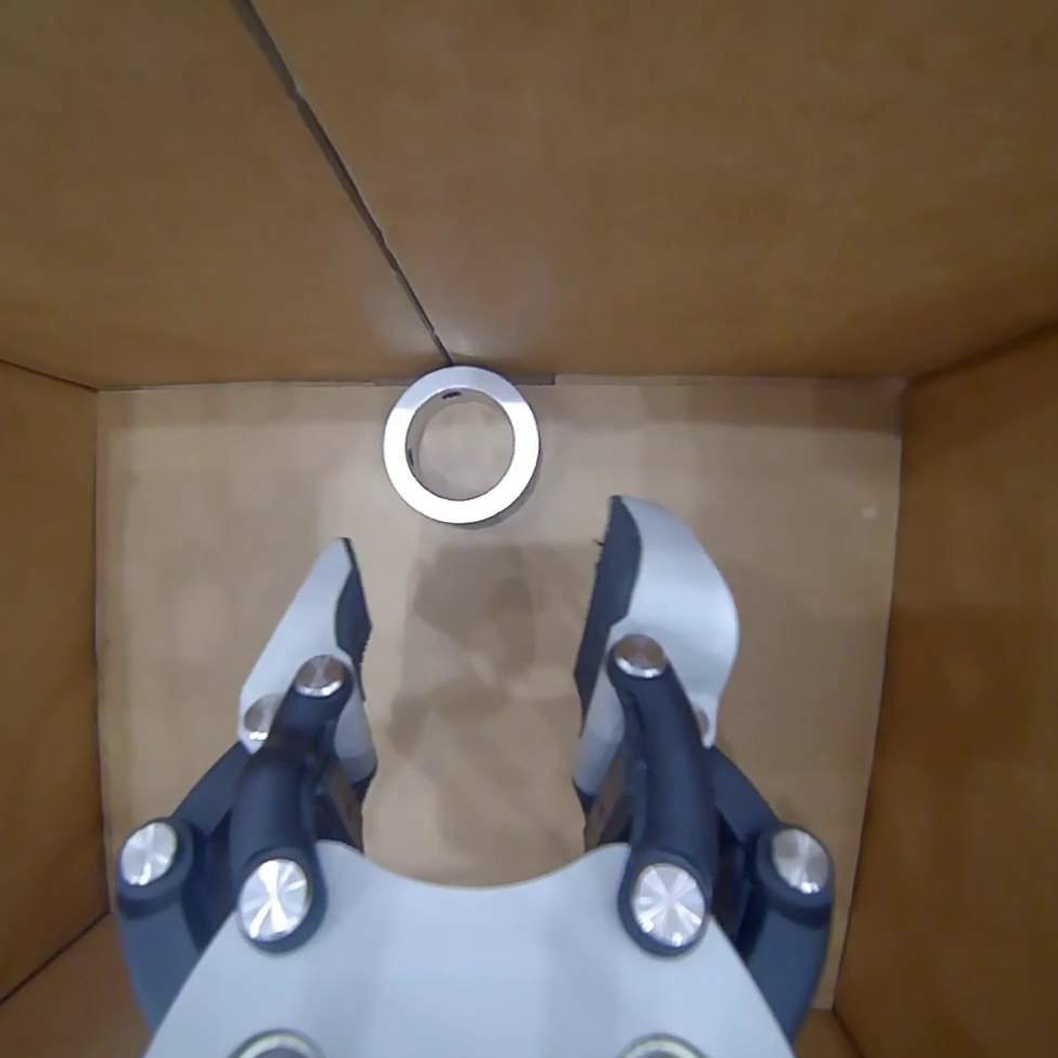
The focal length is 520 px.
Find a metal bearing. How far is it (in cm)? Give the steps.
Location: (445, 385)
Edge pixels: (461, 366), (461, 524)
Size in the image = 524 - 366 = 158 px
True size ≈ 5.0 cm
Depth = focal length × true size / size in the image = 520 × 5.0 / 158 = 16.5 cm
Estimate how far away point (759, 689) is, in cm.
16.5
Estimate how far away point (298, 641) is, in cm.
9.6
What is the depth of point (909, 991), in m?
0.129
